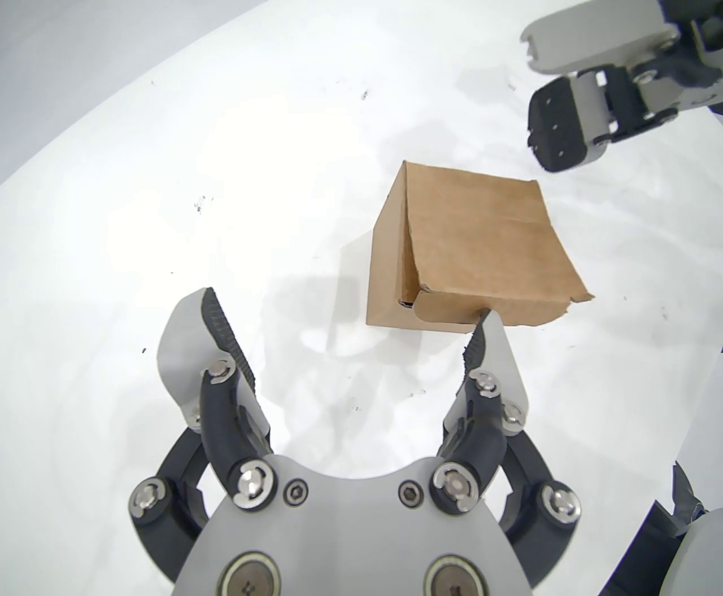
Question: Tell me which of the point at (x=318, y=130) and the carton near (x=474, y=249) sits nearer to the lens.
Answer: the carton near (x=474, y=249)

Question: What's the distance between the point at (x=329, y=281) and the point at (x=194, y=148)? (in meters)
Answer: 0.155 m

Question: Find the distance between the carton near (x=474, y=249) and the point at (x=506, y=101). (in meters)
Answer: 0.254 m

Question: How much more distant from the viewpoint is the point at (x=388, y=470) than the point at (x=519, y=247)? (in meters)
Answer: 0.068 m

